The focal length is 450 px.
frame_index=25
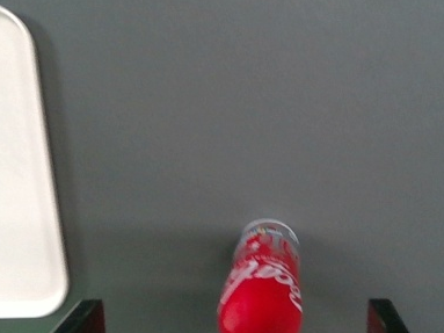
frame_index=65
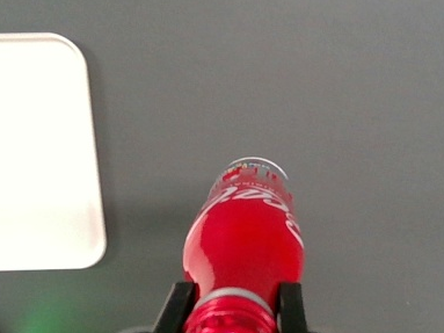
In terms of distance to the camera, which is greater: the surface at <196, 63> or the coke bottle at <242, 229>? The surface at <196, 63> is deeper.
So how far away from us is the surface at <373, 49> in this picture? I'd estimate 47.1 cm.
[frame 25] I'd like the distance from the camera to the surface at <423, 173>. It's about 35.0 cm away.
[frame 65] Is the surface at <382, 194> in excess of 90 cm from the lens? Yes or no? No.
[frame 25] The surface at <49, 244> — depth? Maybe 39.8 cm.
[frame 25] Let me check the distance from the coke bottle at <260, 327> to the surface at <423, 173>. Estimated: 20.0 cm.
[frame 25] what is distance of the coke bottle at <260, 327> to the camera I'd say 23.4 cm.
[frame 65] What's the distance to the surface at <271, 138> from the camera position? The surface at <271, 138> sits about 50.1 cm away.
